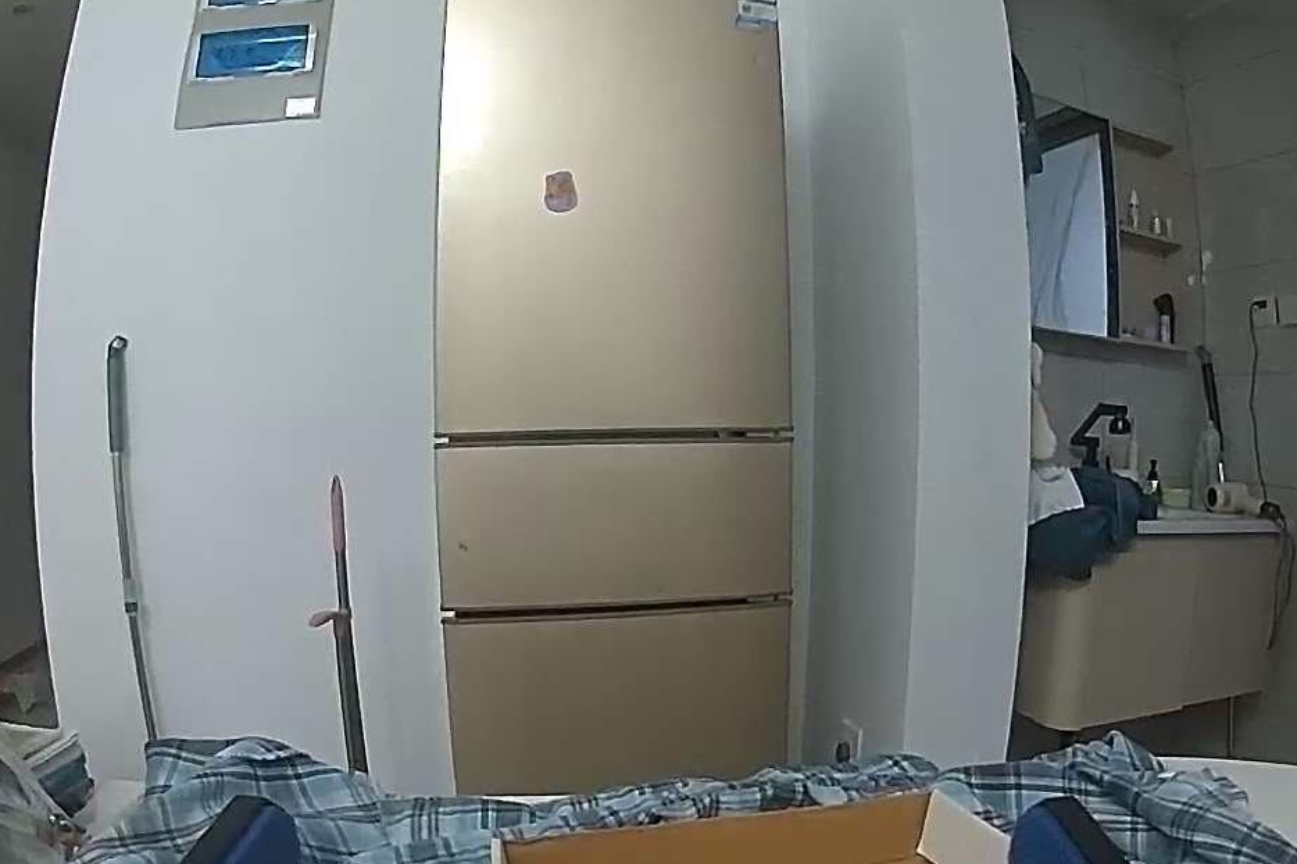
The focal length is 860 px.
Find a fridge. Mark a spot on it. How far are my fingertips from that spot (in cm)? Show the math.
Where the fingertips would meet: at (656, 776), depth ≈ 13.1 cm
Fridge: at (607, 209), depth ≈ 116.3 cm
Ahead = object depth − fingertip depth = 116.3 − 13.1 = 103.2 cm
Right of the fingertips ≈ -7.3 cm
Down from the fingertips ≈ -53.2 cm
Total distance = √(ahead² + right² + down²) = √(103.2² + (-7.3)² + (-53.2)²) = 116.3 cm
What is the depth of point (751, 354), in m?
1.236
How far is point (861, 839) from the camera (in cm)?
43.7
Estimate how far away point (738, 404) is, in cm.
124.1
